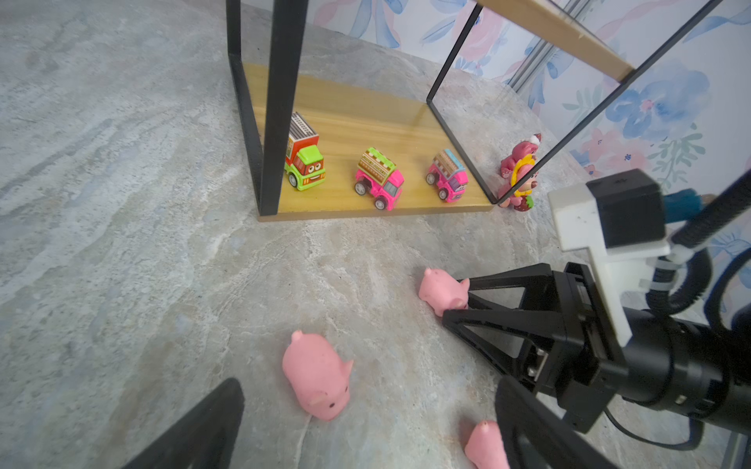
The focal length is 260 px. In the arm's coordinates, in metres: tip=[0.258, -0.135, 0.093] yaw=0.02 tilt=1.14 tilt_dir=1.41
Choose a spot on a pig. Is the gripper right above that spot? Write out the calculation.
Pig: at (317, 372)
Going straight down, the gripper lands at: (323, 413)
Gap right in the picture ≈ -0.007 m
Gap up in the picture ≈ 0.017 m
Picture right, in the arm's axes = (cos(yaw), sin(yaw)) = (cos(0.02), sin(0.02)) = (1.000, 0.020)
Picture up, in the arm's axes = (-sin(yaw), cos(yaw)) = (-0.020, 1.000)
Move = gap right × picture right + gap up × picture up = -0.007 × (1.000, 0.020) + 0.017 × (-0.020, 1.000) = (-0.007, 0.017) m
Goal = tip + move = (0.258, -0.135) + (-0.007, 0.017) = (0.251, -0.118) m
Distance to move = √((-0.007)² + 0.017²) = 0.018 m
Lined up (within 0.02 m)? 0.018 < 0.02, so yes
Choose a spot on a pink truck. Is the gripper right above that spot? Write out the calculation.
Pink truck: at (379, 178)
Going straight down, the gripper lands at: (323, 413)
Gap right in the picture ≈ 0.031 m
Gap up in the picture ≈ 0.169 m
Picture right, in the arm's axes = (cos(yaw), sin(yaw)) = (cos(0.02), sin(0.02)) = (1.000, 0.020)
Picture up, in the arm's axes = (-sin(yaw), cos(yaw)) = (-0.020, 1.000)
Move = gap right × picture right + gap up × picture up = 0.031 × (1.000, 0.020) + 0.169 × (-0.020, 1.000) = (0.028, 0.170) m
Goal = tip + move = (0.258, -0.135) + (0.028, 0.170) = (0.286, 0.035) m
Distance to move = √(0.028² + 0.170²) = 0.172 m
Lined up (within 0.02 m)? 0.172 ≥ 0.02, so no
